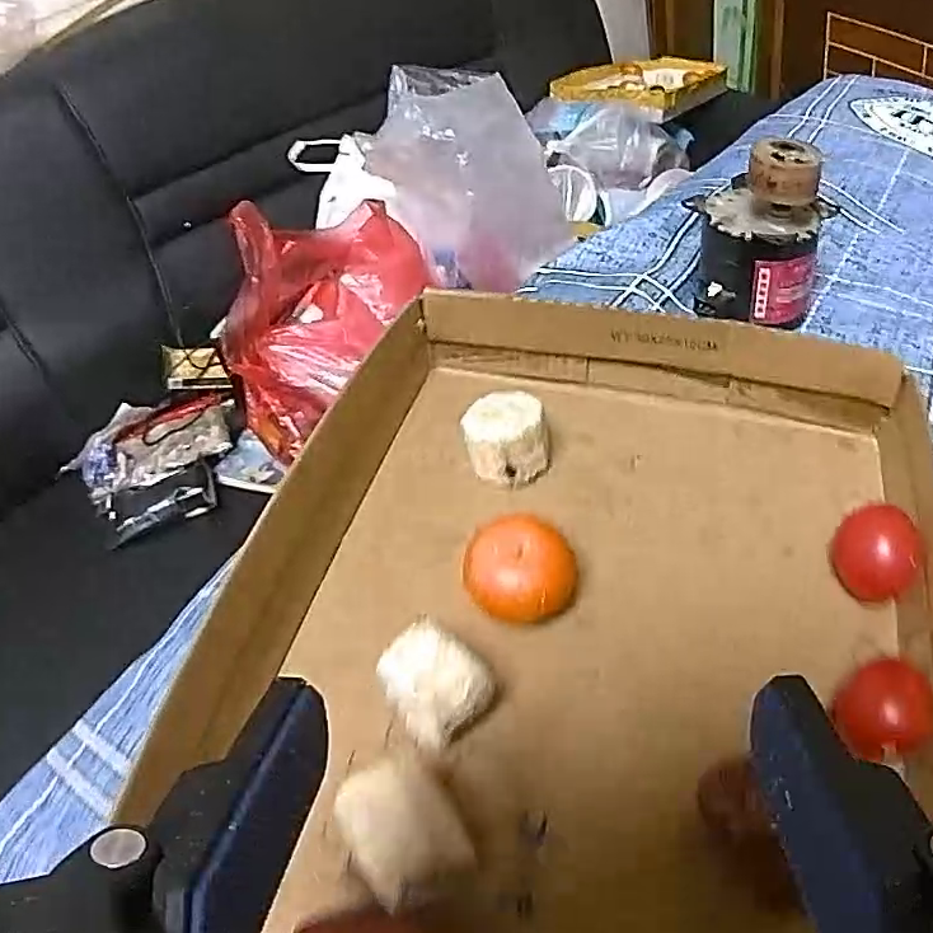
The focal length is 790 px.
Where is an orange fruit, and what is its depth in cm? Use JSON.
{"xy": [515, 561], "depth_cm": 22.6}
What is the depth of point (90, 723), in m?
0.231
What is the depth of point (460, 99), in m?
0.740
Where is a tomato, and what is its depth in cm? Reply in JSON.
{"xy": [876, 549], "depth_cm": 23.7}
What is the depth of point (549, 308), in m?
0.304
